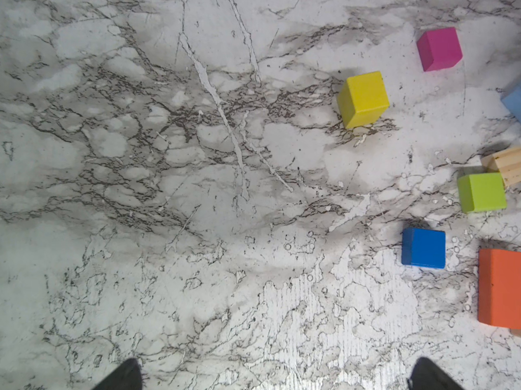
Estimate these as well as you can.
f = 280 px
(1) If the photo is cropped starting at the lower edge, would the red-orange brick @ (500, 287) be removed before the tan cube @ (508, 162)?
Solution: Yes
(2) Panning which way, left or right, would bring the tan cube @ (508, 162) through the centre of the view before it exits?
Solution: Right
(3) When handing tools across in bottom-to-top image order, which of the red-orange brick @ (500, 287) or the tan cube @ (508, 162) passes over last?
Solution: The tan cube
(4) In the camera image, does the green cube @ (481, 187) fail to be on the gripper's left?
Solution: Yes
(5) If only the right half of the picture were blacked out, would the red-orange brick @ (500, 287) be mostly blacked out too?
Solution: Yes
